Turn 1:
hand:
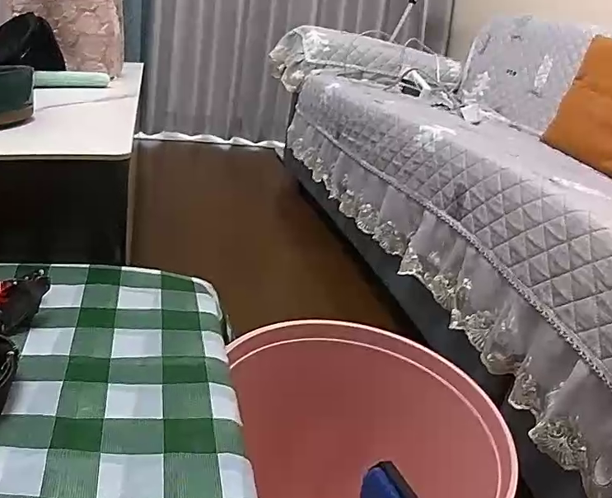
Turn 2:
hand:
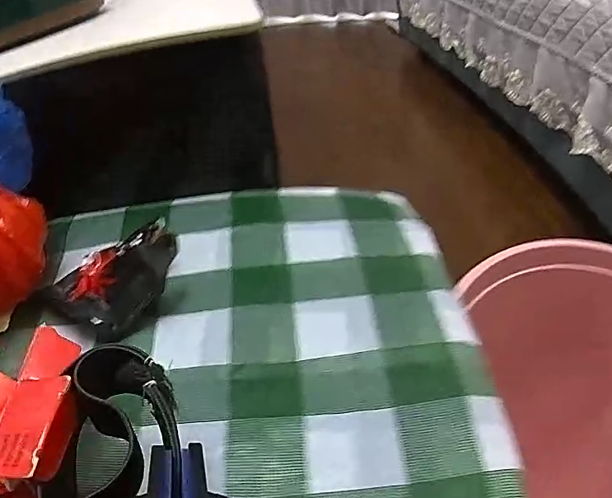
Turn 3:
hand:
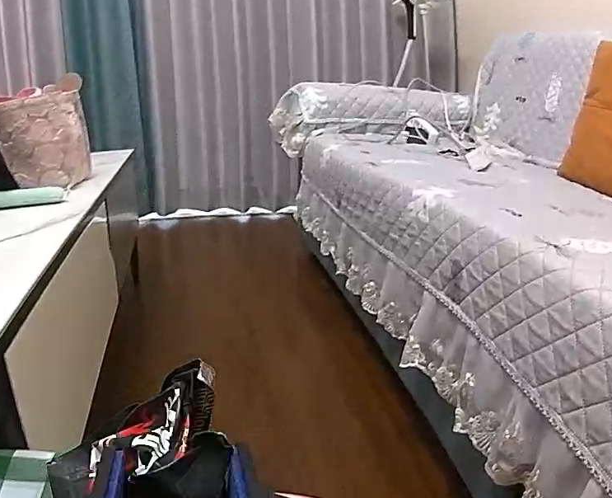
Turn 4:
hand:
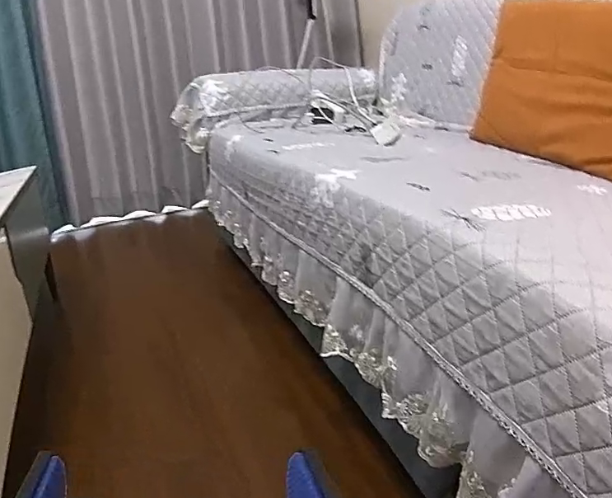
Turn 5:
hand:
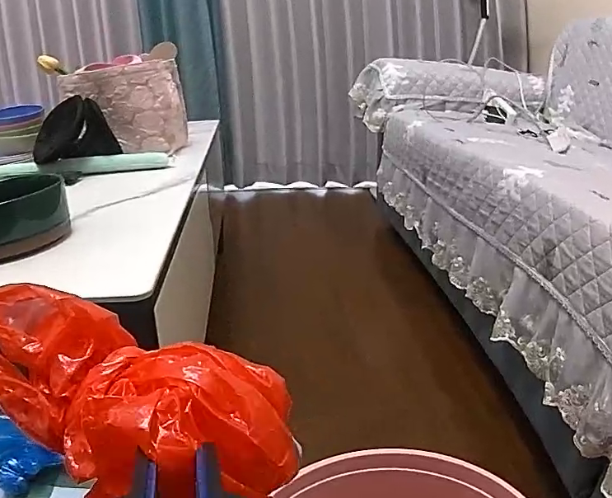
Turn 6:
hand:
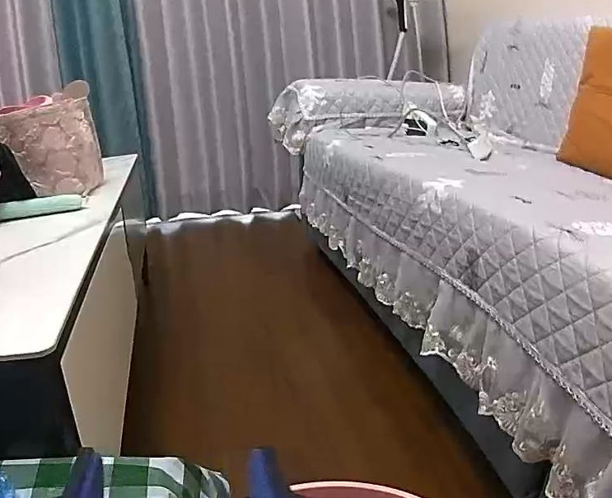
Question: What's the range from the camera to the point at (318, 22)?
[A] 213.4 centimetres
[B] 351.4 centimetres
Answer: [A] 213.4 centimetres

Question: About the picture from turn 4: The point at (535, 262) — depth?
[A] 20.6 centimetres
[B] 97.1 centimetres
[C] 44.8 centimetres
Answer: [C] 44.8 centimetres

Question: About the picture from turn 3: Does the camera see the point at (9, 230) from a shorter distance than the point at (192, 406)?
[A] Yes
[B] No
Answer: [B] No

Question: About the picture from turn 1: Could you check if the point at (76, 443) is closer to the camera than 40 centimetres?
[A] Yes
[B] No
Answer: [A] Yes

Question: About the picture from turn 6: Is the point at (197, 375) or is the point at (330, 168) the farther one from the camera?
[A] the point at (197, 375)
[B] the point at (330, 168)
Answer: [B] the point at (330, 168)

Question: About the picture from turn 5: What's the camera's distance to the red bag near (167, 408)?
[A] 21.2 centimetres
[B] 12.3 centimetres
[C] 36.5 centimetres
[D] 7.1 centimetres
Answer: [B] 12.3 centimetres

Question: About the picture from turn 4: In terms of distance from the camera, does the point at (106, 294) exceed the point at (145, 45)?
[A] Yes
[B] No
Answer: [B] No

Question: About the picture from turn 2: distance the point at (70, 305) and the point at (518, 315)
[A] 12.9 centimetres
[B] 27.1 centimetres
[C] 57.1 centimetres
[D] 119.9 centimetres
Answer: [B] 27.1 centimetres

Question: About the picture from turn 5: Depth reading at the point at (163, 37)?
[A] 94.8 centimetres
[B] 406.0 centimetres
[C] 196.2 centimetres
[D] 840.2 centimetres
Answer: [C] 196.2 centimetres

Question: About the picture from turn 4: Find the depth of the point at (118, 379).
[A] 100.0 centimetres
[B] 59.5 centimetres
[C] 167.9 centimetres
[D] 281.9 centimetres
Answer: [A] 100.0 centimetres

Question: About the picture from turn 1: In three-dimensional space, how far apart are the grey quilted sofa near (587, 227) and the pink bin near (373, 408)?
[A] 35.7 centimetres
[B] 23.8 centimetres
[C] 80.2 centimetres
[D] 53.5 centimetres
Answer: [A] 35.7 centimetres

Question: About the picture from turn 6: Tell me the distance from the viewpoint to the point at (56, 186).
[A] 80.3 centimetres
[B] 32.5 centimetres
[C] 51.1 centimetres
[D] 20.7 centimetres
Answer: [A] 80.3 centimetres

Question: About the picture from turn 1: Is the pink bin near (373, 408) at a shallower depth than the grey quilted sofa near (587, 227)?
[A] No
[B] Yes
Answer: [B] Yes

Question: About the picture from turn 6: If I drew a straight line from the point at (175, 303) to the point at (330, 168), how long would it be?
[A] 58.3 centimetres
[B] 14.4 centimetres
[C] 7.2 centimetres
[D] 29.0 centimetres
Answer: [A] 58.3 centimetres

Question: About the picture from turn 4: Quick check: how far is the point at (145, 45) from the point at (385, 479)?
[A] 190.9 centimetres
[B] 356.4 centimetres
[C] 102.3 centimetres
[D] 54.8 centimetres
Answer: [A] 190.9 centimetres

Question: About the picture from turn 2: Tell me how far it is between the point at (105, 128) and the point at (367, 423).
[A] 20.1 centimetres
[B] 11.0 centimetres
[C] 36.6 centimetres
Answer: [A] 20.1 centimetres

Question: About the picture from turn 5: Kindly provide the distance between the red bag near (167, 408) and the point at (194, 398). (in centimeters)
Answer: 0.8 centimetres

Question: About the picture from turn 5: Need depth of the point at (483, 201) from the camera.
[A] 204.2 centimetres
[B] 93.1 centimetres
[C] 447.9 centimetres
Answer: [B] 93.1 centimetres

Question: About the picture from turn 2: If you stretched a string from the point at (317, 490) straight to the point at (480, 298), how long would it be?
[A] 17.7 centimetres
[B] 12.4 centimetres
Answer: [A] 17.7 centimetres

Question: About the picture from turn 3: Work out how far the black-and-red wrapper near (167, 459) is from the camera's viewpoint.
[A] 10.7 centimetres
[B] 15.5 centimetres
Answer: [A] 10.7 centimetres

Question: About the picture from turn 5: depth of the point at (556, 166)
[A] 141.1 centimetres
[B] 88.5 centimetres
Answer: [B] 88.5 centimetres

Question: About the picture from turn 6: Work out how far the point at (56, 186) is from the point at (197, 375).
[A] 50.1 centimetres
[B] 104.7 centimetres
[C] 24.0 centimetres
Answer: [A] 50.1 centimetres

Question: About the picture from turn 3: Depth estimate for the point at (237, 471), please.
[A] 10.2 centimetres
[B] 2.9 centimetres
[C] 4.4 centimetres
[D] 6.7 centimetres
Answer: [A] 10.2 centimetres

